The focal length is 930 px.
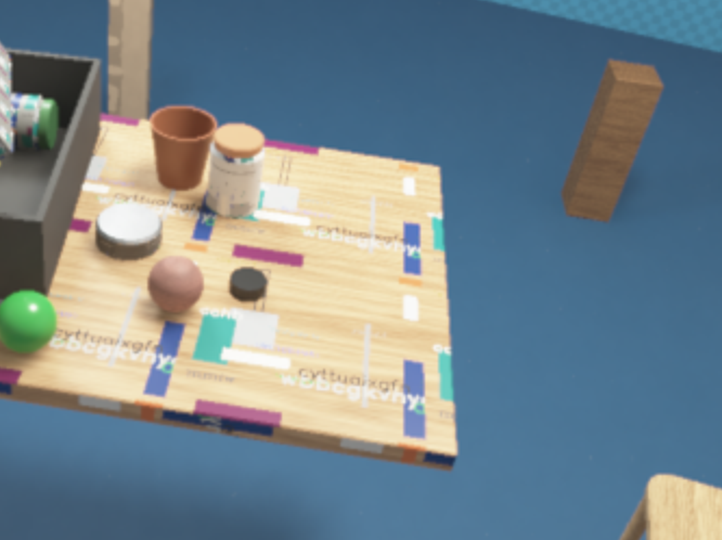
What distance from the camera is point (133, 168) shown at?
1316 millimetres

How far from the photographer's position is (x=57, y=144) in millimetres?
1326

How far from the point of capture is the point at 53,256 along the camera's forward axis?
1084 mm

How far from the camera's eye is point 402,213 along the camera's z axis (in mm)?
1342

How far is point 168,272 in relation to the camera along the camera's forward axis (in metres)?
1.055

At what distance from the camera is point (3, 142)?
0.996m

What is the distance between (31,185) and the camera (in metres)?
1.237

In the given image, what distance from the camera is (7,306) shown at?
3.169 ft
